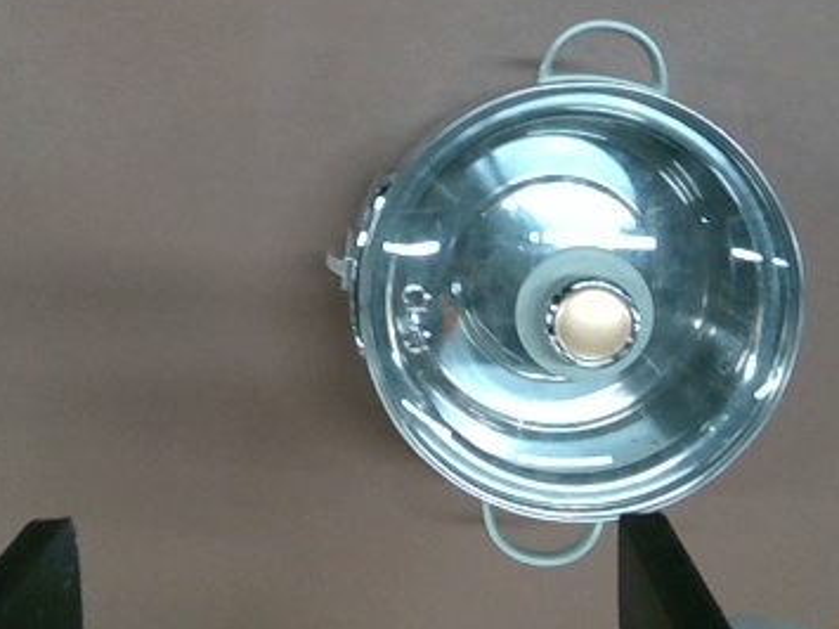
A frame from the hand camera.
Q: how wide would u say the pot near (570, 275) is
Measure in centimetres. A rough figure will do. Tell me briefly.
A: The span of the pot near (570, 275) from edge to edge is 24 centimetres.
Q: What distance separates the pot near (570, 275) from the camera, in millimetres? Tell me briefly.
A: The pot near (570, 275) appears at a camera distance of 455 millimetres.
